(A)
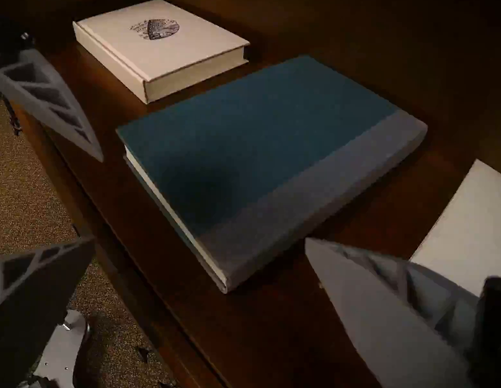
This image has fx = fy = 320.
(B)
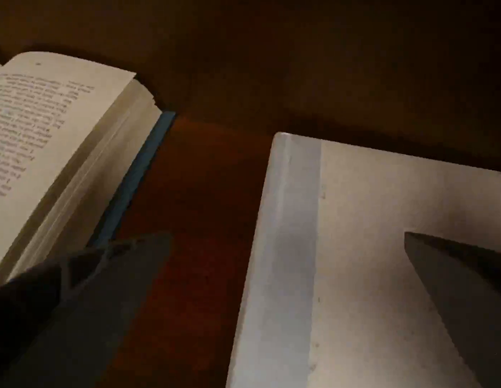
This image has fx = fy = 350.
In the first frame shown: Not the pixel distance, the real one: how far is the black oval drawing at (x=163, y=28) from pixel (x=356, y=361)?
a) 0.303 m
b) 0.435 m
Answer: b
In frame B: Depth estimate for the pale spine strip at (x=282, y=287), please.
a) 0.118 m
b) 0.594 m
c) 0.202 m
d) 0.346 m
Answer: c
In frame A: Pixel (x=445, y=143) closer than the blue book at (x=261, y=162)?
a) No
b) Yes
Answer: a
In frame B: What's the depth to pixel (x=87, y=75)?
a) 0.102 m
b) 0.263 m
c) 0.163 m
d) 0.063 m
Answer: b
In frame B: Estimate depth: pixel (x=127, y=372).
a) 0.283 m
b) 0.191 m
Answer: b
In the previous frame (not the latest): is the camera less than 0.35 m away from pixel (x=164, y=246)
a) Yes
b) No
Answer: a
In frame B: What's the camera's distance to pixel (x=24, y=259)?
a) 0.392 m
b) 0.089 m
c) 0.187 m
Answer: c
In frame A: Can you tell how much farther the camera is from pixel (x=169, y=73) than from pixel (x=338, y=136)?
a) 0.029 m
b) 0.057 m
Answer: b
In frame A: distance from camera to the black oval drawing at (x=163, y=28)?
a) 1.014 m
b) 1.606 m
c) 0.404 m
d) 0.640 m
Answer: c
